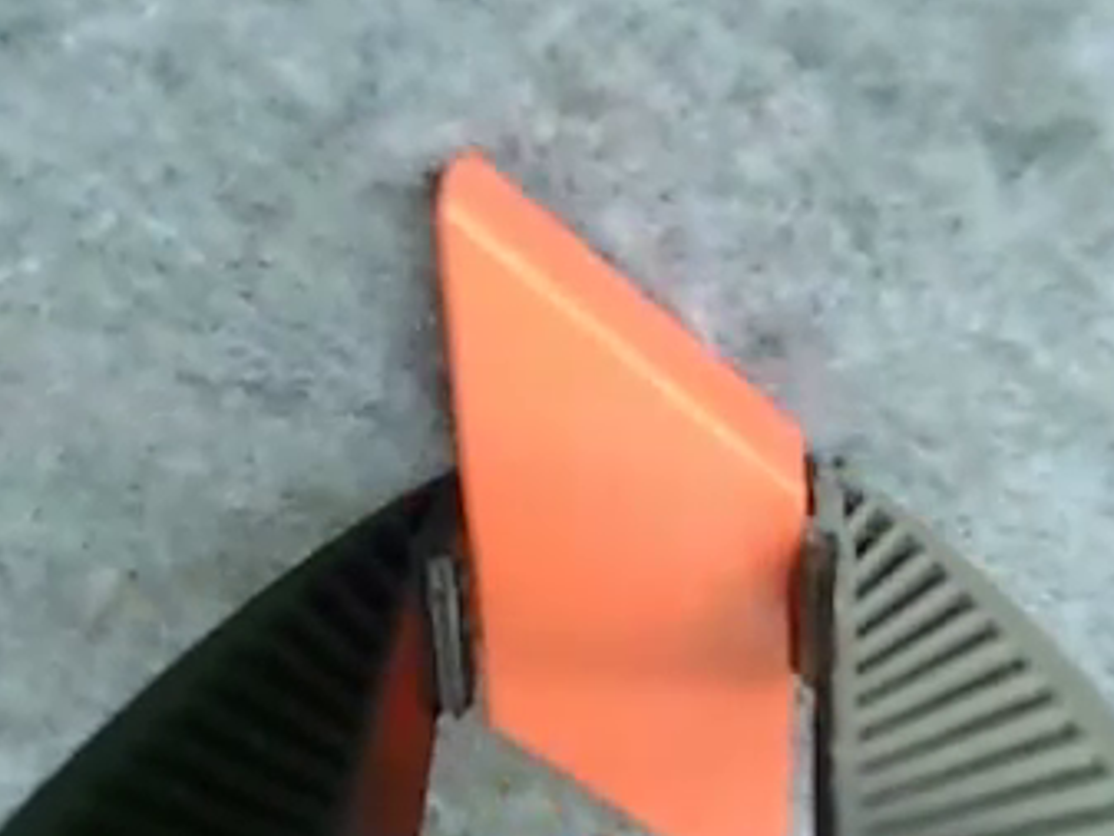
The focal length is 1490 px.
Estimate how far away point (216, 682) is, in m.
0.099
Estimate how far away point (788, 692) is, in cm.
12.2
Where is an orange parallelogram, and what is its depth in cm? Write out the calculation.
Pixel: (636, 494)
Endpoints: (470, 543), (806, 510)
Apparent size = sqrt((806 - 470)**2 + (543 - 510)**2) = 338 px
Physical size ~ 2.6 cm
Depth = focal length * physical size / apparent size = 1490 * 2.6 / 338 = 11.5 cm
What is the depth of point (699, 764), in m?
0.128
